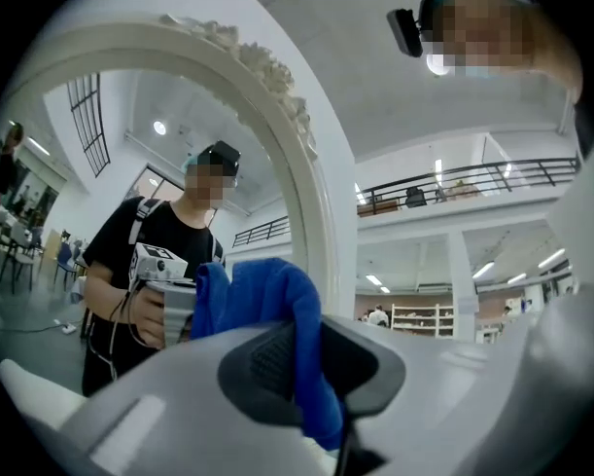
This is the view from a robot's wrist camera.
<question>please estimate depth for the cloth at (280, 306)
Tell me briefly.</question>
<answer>Depth: 0.10 meters.</answer>
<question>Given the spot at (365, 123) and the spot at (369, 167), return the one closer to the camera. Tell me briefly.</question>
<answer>The spot at (365, 123), I think.</answer>
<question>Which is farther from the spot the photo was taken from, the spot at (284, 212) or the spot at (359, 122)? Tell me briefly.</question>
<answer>The spot at (284, 212) is the farther one.</answer>
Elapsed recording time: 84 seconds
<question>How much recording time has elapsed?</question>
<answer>The elapsed recording time is 84 seconds.</answer>
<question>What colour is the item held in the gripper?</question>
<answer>Bright blue</answer>
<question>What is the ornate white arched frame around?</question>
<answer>A mirror</answer>
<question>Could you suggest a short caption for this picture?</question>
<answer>Gripper wiping up by a mirror</answer>
